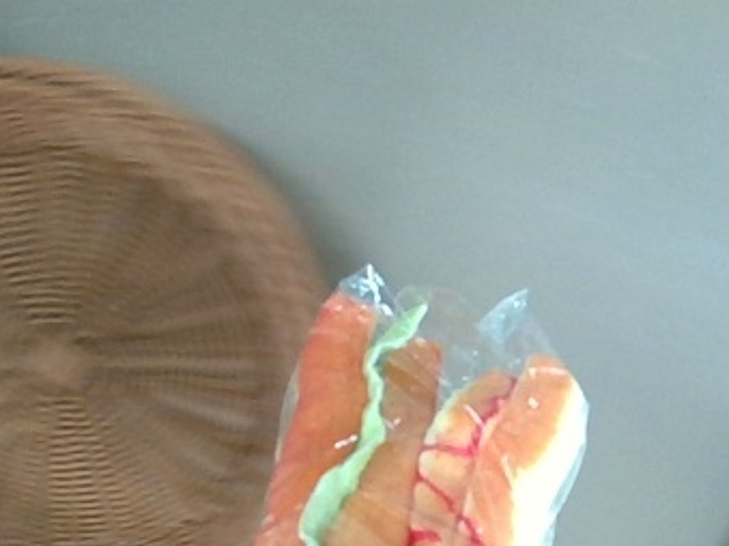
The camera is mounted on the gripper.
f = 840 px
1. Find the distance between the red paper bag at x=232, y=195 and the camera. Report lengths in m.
The camera can't see the red paper bag from here.
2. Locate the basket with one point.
x=29, y=345
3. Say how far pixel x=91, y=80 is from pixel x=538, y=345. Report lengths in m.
Measured in 3D, the distance from pixel x=91, y=80 to pixel x=538, y=345 is 0.246 metres.
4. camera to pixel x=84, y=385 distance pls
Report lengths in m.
The image puts pixel x=84, y=385 at a depth of 0.452 metres.
